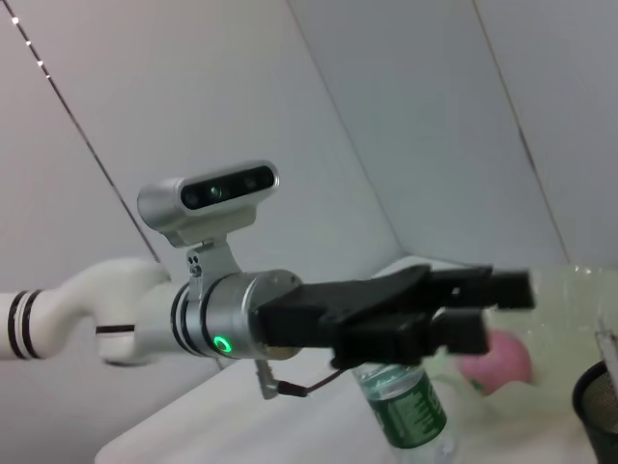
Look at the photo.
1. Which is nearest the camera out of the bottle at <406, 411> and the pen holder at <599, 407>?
I'd say the pen holder.
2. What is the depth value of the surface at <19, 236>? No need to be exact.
About 83 cm.
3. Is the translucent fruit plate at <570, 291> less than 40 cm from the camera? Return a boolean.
False
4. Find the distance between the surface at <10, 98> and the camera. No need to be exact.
The depth is 81 cm.
